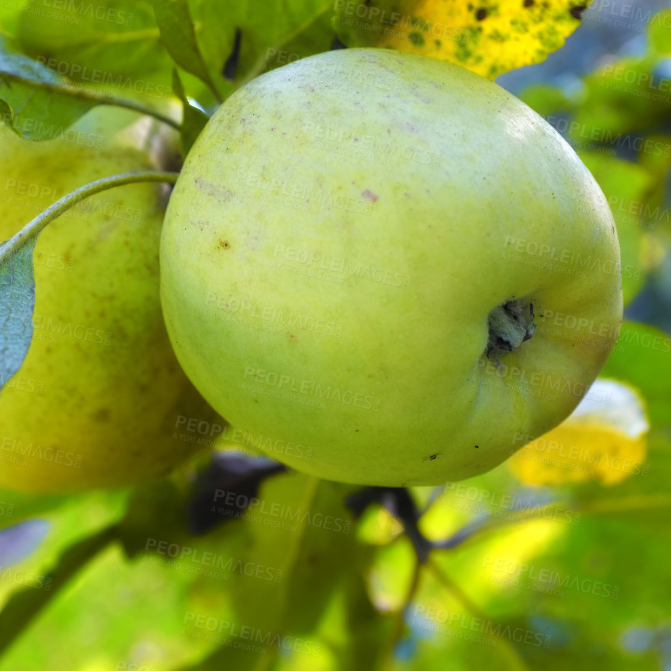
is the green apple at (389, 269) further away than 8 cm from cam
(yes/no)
yes
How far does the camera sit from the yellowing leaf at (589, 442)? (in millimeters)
246 mm
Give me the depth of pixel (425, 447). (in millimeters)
164 mm
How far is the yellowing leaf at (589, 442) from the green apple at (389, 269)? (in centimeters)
11.3 cm
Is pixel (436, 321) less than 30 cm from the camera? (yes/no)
yes
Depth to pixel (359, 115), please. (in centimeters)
16.0 cm
